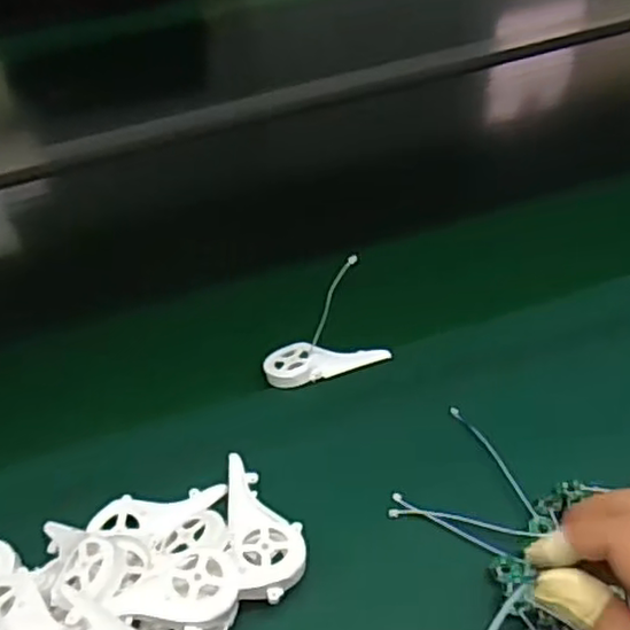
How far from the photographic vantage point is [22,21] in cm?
115.0

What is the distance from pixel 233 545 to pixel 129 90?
105.5 centimetres

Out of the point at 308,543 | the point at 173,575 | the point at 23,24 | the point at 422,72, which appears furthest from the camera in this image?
the point at 23,24

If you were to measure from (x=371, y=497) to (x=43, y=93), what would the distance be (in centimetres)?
101.9

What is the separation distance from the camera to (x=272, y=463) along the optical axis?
50.2 cm

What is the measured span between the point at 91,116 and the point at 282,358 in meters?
0.908

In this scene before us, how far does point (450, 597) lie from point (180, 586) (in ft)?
0.521

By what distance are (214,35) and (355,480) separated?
1.051 m

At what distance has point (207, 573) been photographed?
1.379 ft

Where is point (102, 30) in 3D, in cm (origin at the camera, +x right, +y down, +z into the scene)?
(-34.6, -46.4, 122.9)

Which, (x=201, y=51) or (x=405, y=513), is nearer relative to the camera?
(x=405, y=513)

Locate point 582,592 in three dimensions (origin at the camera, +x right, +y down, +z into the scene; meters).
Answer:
(0.119, 0.123, 0.322)

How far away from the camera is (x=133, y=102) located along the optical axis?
1336 mm

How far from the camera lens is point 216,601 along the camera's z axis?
411 millimetres

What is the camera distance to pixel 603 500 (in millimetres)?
333

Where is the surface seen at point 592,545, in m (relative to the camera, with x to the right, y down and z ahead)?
(0.119, 0.099, 0.311)

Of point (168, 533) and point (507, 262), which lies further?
point (507, 262)

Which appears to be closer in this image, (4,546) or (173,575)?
(173,575)

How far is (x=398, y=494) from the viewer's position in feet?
1.604

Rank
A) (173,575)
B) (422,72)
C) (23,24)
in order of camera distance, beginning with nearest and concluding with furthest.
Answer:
(173,575), (422,72), (23,24)

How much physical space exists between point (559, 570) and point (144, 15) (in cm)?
117.6

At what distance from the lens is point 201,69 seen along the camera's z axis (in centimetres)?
135.8

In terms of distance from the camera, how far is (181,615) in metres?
0.404
